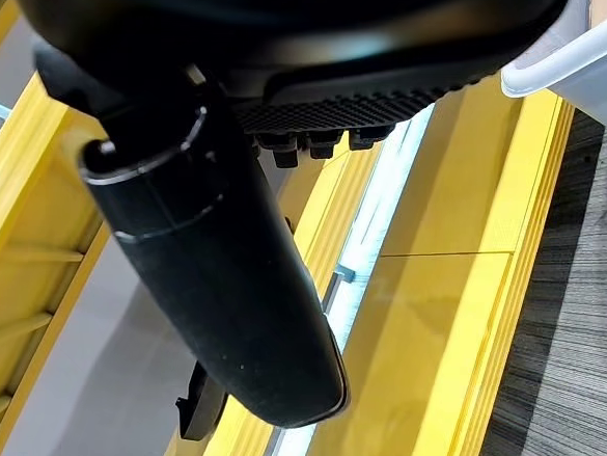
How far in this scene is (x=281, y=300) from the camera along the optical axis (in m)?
0.06

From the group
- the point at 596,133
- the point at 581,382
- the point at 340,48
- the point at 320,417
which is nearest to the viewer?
the point at 340,48

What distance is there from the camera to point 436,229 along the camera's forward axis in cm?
82.4

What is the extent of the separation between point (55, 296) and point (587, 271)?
3.626 feet

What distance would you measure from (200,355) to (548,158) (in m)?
0.77

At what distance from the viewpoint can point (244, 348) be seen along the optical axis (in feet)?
0.20

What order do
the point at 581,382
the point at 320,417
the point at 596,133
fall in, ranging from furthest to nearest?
the point at 596,133 > the point at 581,382 > the point at 320,417

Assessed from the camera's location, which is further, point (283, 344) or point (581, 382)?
point (581, 382)

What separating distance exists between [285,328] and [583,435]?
2.501 ft

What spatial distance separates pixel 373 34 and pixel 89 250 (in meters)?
0.74

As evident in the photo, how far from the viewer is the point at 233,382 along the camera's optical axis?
0.218ft

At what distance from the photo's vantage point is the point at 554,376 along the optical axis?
0.62 metres

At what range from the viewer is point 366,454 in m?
0.67

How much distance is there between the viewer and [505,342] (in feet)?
1.75

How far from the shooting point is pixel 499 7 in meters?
0.04

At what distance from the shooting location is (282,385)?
6.9cm

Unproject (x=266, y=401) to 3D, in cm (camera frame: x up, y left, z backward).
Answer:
(-4.1, 0.9, -7.1)

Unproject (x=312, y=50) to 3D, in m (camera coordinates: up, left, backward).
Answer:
(0.024, -0.001, -0.045)

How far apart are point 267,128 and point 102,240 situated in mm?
716

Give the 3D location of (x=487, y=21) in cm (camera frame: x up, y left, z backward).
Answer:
(2.7, -2.4, -4.3)

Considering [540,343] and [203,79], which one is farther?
[540,343]

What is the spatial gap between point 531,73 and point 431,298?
47.9cm

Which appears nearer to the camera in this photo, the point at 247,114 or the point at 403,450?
the point at 247,114
